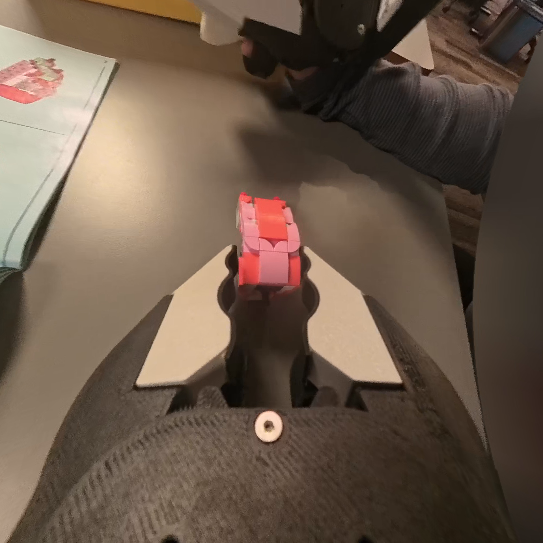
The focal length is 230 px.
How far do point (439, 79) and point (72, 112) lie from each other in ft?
1.10

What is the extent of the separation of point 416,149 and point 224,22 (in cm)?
21.8

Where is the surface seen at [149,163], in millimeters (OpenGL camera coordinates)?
(-93, 82, -173)

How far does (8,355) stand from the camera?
0.11 metres

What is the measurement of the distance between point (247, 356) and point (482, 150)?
12.32 inches

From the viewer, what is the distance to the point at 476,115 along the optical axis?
0.748 ft

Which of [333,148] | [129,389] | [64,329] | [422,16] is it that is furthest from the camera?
[333,148]

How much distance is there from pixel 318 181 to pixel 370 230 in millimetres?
68

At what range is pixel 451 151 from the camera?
0.24 m

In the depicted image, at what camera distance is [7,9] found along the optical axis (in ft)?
0.61

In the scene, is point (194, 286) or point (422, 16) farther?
point (422, 16)

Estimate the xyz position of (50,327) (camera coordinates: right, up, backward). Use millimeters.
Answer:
(-117, -30, -121)

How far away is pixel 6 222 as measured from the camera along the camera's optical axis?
0.420 feet

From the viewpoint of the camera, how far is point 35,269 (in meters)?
0.13

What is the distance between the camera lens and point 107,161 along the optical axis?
16.4 centimetres

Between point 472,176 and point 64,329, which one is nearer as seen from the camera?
point 64,329

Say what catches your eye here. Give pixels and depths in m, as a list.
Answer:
- open booklet [44,117]: 0.161 m
- grey ribbed sleeve [411,126]: 0.238 m
- grey counter [164,182]: 0.171 m

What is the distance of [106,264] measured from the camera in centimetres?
13.9
